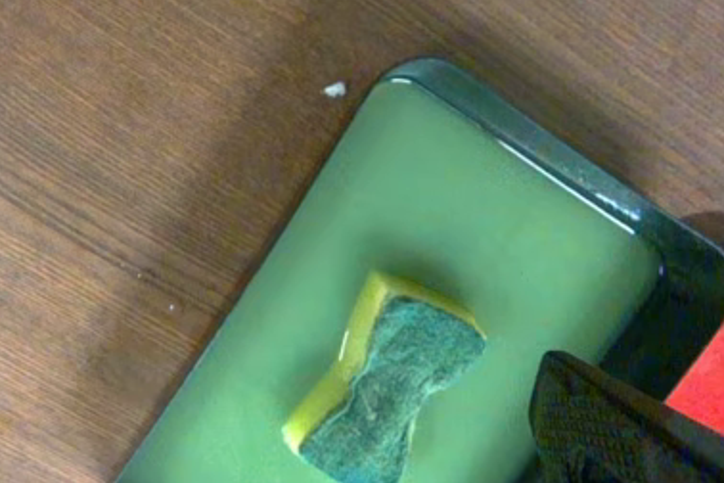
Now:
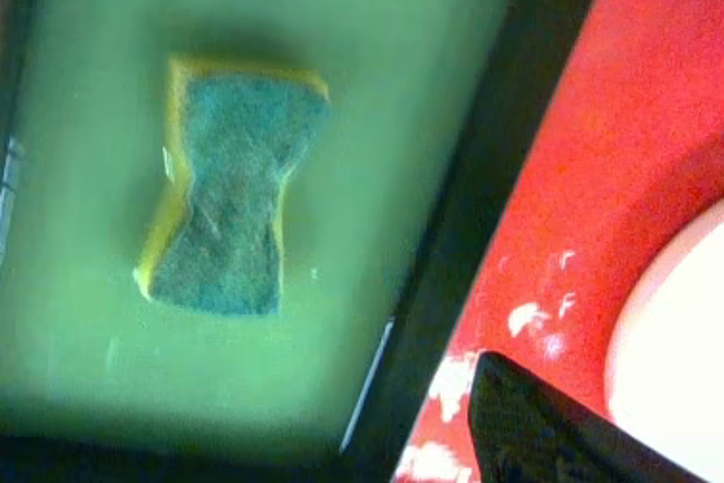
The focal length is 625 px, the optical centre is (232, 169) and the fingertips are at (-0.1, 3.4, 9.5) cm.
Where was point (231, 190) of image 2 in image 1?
[395, 392]
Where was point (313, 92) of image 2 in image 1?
[477, 337]
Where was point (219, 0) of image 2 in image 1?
[422, 240]
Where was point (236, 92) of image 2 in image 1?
[423, 320]
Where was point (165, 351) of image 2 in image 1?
out of view
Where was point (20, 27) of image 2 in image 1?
[286, 217]
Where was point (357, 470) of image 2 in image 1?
out of view
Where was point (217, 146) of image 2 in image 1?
[394, 354]
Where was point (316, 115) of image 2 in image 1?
[475, 356]
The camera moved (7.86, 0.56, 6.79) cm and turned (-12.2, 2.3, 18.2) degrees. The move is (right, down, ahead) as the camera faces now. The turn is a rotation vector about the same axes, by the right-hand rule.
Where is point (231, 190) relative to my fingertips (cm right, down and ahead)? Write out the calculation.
Match in image 1: (395, 392)
Lens distortion: small
Without the rotation = (395, 392) rotated by (12.2, -2.3, -18.2) degrees = (400, 197)
Parallax in x = 400 - 231 = 169 px
Pixels from centre = 400 - 232 = 168 px
Depth = (focal length * move right - pixels from centre * move ahead) / parallax = (625 * 7.86 - 168 * 6.79) / 169 = (4912.5 - 1140.72) / 169 = 3771.78 / 169 = 22.3 cm
Right of the camera = (x - centre x) * depth / focal length = (231 - 232) * 22.3 / 625 = 0.0 cm
Down from the camera = (y - centre y) * depth / focal length = (190 - 169) * 22.3 / 625 = 0.7 cm
Offset = (right, down, depth) - fingertips = (0.0, 0.7, 22.3) - (-0.1, 3.4, 9.5) = (0.1, -2.7, 12.8) cm
Between the fingers? no
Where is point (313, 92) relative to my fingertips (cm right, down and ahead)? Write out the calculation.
Match in image 1: (477, 337)
Lens distortion: small
Without the rotation = (477, 337) rotated by (12.2, -2.3, -18.2) degrees = (462, 124)
Parallax in x = 462 - 313 = 149 px
Pixels from centre = 462 - 232 = 230 px
Depth = (focal length * move right - pixels from centre * move ahead) / parallax = (625 * 7.86 - 230 * 6.79) / 149 = (4912.5 - 1561.7) / 149 = 3350.8 / 149 = 22.5 cm
Right of the camera = (x - centre x) * depth / focal length = (313 - 232) * 22.5 / 625 = 2.9 cm
Down from the camera = (y - centre y) * depth / focal length = (92 - 169) * 22.5 / 625 = -2.8 cm
Offset = (right, down, depth) - fingertips = (2.9, -2.8, 22.5) - (-0.1, 3.4, 9.5) = (3.0, -6.2, 13.0) cm
Between the fingers? no
